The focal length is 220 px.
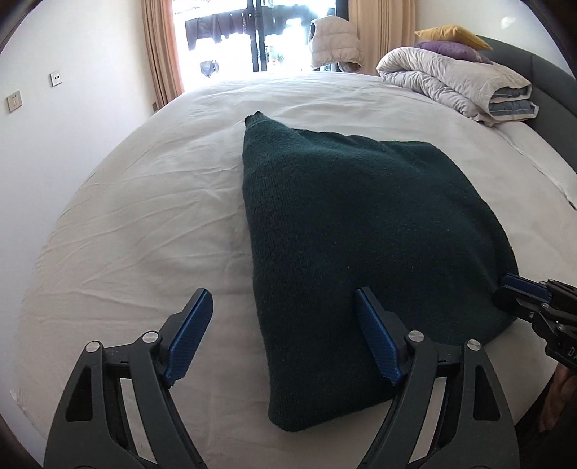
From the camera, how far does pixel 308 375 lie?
0.295 ft

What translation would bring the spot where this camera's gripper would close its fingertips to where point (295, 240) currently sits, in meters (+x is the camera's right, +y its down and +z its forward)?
(0.008, -0.030, 0.008)

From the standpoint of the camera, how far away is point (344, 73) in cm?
118.6

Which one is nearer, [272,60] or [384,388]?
[384,388]

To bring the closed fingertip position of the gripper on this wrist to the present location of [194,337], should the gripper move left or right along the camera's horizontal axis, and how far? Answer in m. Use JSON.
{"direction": "left", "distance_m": 0.039}

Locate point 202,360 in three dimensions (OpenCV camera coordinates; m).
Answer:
(-0.057, 0.090, 0.131)

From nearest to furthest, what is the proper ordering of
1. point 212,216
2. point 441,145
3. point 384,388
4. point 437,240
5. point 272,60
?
point 384,388 → point 437,240 → point 212,216 → point 441,145 → point 272,60

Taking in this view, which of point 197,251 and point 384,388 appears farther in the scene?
point 197,251

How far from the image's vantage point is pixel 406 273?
0.412 feet

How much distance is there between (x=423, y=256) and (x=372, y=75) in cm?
238.8

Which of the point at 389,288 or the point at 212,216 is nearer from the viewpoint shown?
the point at 389,288

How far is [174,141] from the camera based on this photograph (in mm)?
392

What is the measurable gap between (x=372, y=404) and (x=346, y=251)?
93mm

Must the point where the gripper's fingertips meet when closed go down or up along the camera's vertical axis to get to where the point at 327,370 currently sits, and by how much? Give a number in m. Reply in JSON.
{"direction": "down", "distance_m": 0.031}

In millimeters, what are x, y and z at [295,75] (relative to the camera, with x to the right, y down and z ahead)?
(73, -885, 1032)

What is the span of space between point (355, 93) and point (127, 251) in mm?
823

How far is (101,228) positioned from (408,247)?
346mm

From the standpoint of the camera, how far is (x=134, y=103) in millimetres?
1349

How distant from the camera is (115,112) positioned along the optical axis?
3.644ft

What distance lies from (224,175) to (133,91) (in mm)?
1921

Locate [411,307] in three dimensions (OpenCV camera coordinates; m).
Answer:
(0.078, 0.045, 0.113)

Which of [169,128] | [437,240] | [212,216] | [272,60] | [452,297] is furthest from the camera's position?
[272,60]

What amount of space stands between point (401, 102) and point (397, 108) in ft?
0.45

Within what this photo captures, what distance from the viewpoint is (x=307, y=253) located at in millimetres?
132

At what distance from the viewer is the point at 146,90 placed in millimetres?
1488

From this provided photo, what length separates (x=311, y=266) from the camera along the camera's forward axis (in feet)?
0.42

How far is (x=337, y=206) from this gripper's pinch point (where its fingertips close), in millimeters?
72
